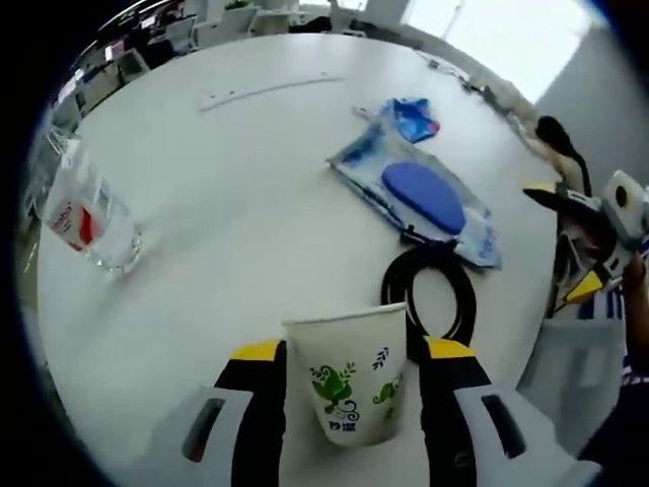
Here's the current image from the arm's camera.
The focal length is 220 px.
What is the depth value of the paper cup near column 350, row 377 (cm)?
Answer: Approx. 9.2 cm
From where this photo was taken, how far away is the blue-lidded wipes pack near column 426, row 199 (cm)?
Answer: Approx. 21.8 cm
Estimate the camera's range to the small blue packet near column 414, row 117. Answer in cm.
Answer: Approx. 29.9 cm
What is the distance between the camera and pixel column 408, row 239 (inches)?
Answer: Approx. 7.5 in
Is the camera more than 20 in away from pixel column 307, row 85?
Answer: No
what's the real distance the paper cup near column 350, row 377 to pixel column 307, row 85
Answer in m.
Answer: Approx. 0.413 m
